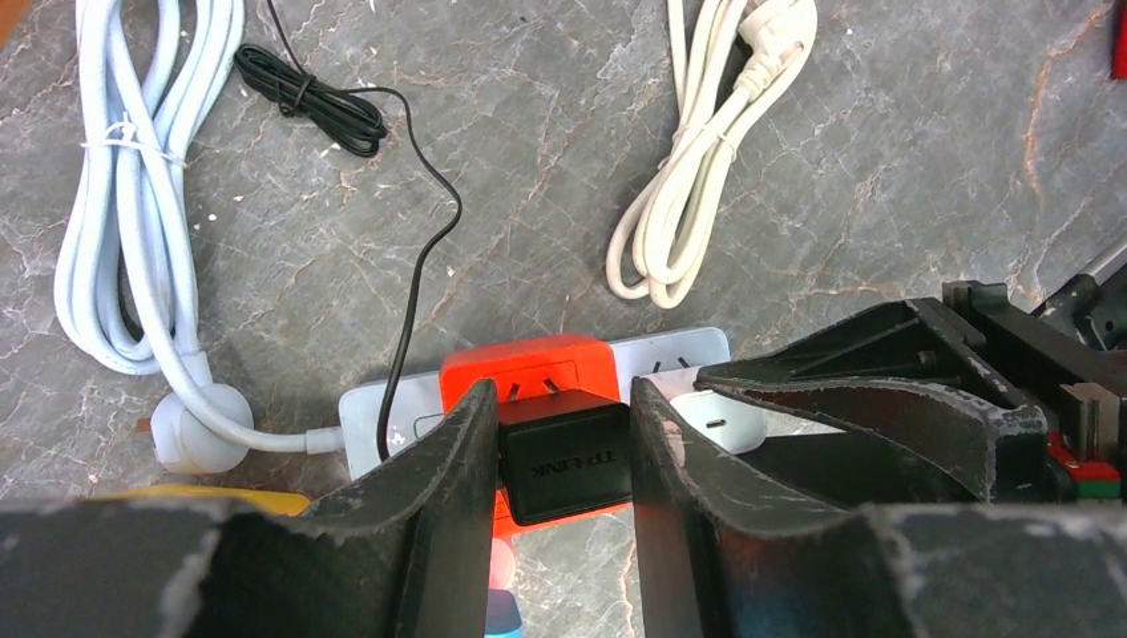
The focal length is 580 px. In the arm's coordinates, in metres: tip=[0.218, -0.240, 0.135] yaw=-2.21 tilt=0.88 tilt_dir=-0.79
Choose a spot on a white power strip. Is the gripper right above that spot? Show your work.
White power strip: pixel (362, 425)
Going straight down, the gripper lands at: (563, 390)
Gap right in the picture: about -0.068 m
Gap up in the picture: about -0.026 m
Picture right, in the arm's axes = (cos(yaw), sin(yaw)) = (cos(-2.21), sin(-2.21)) = (-0.597, -0.803)
Picture up, in the arm's axes = (-sin(yaw), cos(yaw)) = (0.803, -0.597)
Move = gap right * picture right + gap up * picture up = -0.068 * (-0.597, -0.803) + (-0.026) * (0.803, -0.597) = (0.020, 0.070) m
Target = tip + move = (0.218, -0.240) + (0.020, 0.070) = (0.238, -0.170) m
Length of the move = sqrt(0.020^2 + 0.070^2) = 0.073 m
Lined up (within 0.02 m)? 0.073 >= 0.02, so no
